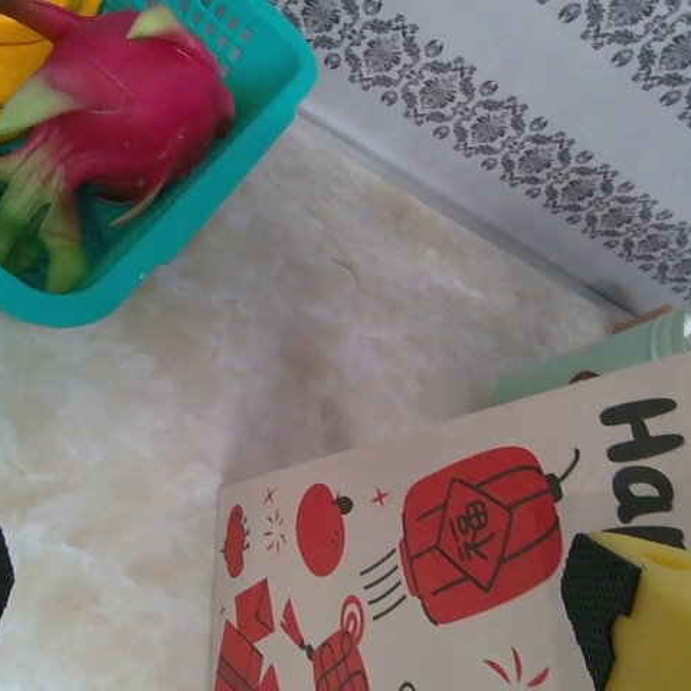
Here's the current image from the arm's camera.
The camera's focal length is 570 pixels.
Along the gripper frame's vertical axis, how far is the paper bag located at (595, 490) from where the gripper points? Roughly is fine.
0.02 m down
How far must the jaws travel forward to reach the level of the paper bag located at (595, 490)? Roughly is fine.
Approx. 0.04 m
